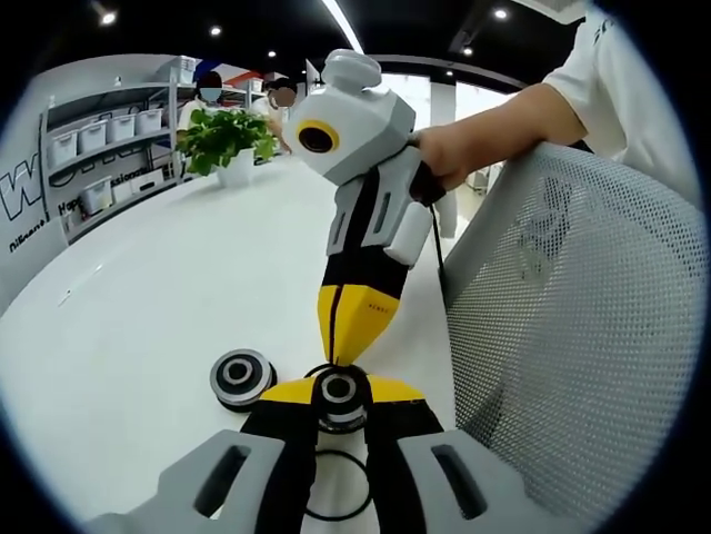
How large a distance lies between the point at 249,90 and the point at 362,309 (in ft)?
13.006

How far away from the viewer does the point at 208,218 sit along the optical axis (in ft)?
1.398

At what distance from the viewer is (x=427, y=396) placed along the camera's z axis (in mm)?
133

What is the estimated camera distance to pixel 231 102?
267.3 centimetres

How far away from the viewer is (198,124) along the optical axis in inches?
22.12

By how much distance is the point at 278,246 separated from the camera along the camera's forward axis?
0.309m

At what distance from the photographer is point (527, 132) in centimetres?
15.0

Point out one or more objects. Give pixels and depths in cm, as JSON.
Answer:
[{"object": "metal wheel", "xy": [340, 391], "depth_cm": 12.0}]

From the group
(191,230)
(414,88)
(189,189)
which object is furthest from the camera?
(414,88)

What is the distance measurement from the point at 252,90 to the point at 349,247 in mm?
4047

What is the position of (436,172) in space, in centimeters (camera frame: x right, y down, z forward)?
(6.5, -7.6, 16.2)

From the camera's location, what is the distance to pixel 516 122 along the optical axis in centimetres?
14.9

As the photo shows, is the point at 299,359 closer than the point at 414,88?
Yes

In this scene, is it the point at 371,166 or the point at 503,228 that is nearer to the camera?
the point at 371,166

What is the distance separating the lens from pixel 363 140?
0.409 feet

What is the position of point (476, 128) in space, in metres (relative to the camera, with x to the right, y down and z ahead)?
(0.111, -0.127, 0.159)

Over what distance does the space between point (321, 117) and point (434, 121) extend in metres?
5.864

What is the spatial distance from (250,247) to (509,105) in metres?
0.364
